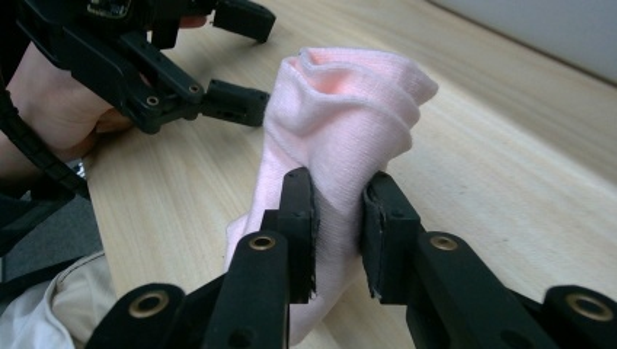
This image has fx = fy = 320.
What's the range from the camera to the surface at [16, 114]? Roughly is fine. Tell me briefly. The camera is 18 centimetres from the surface at [16, 114].
What is the depth value of the pink sock located at [342, 124]? Roughly is fine. Tell me briefly. Close to 9 centimetres.
In this picture, how far from the camera is the surface at [489, 105]? Roughly is fine. Tell me briefly. I'd estimate 16 centimetres.
Which is closer to where the photo was taken from, the surface at [379, 246] or the surface at [533, 202]? Tell me briefly. The closer one is the surface at [379, 246].
Tell me the distance between the camera and the surface at [28, 150]. Roughly is fine. Tell me briefly. 19 centimetres.
